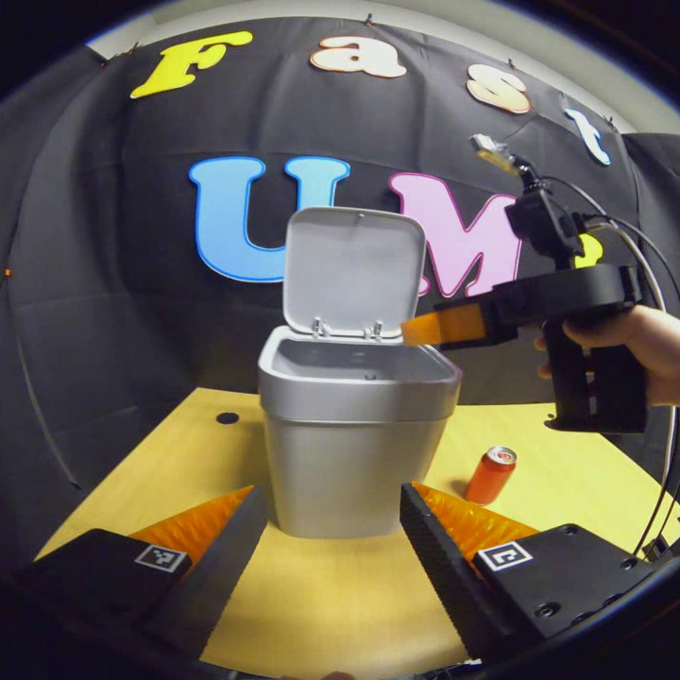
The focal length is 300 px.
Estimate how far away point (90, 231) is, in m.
0.492
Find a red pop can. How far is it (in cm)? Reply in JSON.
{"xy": [496, 466], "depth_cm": 38.5}
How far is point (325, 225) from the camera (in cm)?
36.9
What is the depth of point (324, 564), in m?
0.303
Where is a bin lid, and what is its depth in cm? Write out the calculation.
Position in the image: (353, 248)
Endpoints: (284, 268), (420, 276)
Apparent size = sqrt((420 - 284)^2 + (276 - 268)^2) = 136 px
Real size ≈ 19.2 cm
Distance = focal length * real size / apparent size = 300 * 19.2 / 136 = 42.4 cm
